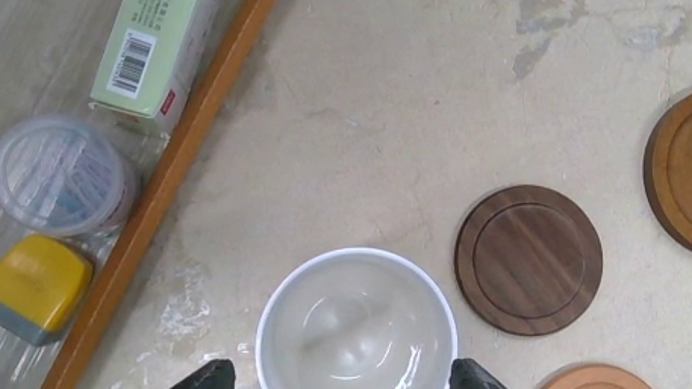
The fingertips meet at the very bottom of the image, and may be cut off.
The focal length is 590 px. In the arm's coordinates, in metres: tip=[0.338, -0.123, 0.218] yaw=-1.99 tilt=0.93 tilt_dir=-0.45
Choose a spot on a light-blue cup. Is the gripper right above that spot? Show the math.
Light-blue cup: at (356, 348)
Going straight down, the gripper lands at: (340, 349)
Gap right in the image ~ 0.010 m
Gap up in the image ~ 0.000 m
Image right, in the arm's axes = (cos(yaw), sin(yaw)) = (cos(-1.99), sin(-1.99)) = (-0.407, -0.913)
Image up, in the arm's axes = (-sin(yaw), cos(yaw)) = (0.913, -0.407)
Move = gap right * image right + gap up * image up = 0.010 * (-0.407, -0.913) + 0.000 * (0.913, -0.407) = (-0.004, -0.009) m
New position = tip + move = (0.338, -0.123) + (-0.004, -0.009) = (0.334, -0.132) m
Length of the move = sqrt((-0.004)**2 + (-0.009)**2) = 0.010 m
Lined up (within 0.02 m)? 0.010 < 0.02, so yes
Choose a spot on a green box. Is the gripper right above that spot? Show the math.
Green box: at (162, 11)
Going straight down, the gripper lands at: (340, 349)
Gap right in the image ~ -0.090 m
Gap up in the image ~ 0.168 m
Image right, in the arm's axes = (cos(yaw), sin(yaw)) = (cos(-1.99), sin(-1.99)) = (-0.407, -0.913)
Image up, in the arm's axes = (-sin(yaw), cos(yaw)) = (0.913, -0.407)
Move = gap right * image right + gap up * image up = -0.090 * (-0.407, -0.913) + 0.168 * (0.913, -0.407) = (0.190, 0.014) m
New position = tip + move = (0.338, -0.123) + (0.190, 0.014) = (0.528, -0.109) m
Length of the move = sqrt(0.190**2 + 0.014**2) = 0.191 m
Lined up (within 0.02 m)? 0.191 >= 0.02, so no
